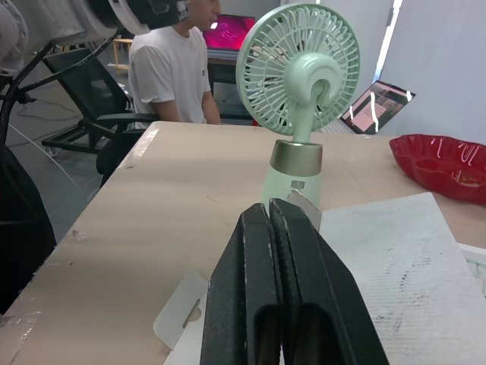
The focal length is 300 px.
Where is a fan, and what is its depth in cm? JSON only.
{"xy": [298, 66], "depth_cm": 33.0}
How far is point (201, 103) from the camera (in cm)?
124.1
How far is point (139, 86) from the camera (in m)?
1.015
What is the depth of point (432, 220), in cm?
24.0
